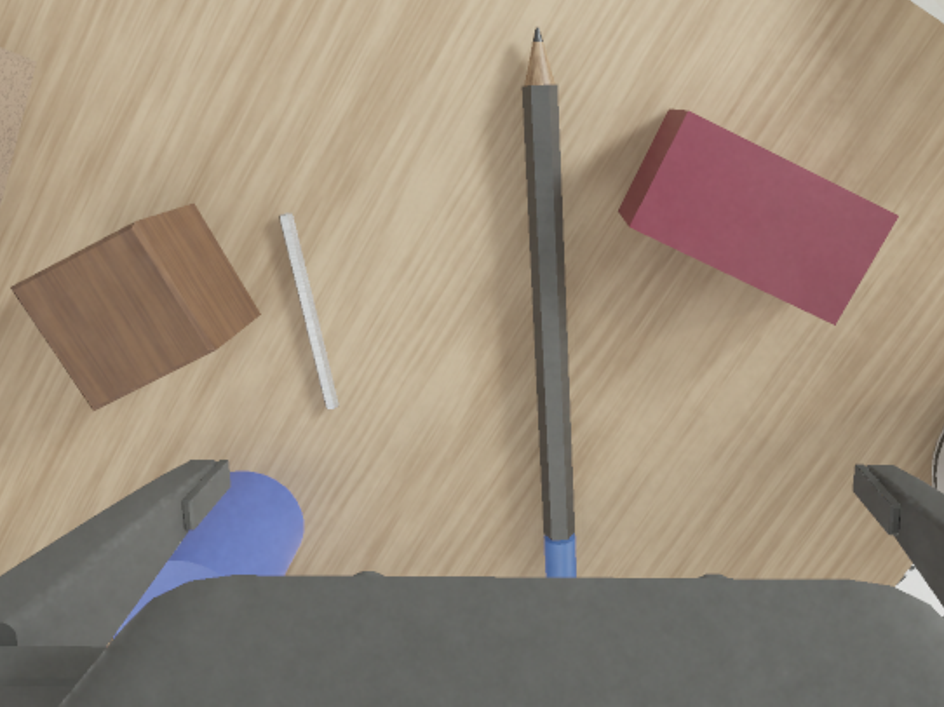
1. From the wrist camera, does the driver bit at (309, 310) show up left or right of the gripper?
left
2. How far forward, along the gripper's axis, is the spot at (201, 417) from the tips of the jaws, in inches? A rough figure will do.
3in
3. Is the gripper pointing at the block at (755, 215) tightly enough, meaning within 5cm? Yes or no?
no
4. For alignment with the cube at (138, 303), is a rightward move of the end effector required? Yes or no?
no
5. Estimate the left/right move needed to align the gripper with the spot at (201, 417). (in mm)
92mm to the left
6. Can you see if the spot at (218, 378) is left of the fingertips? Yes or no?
yes
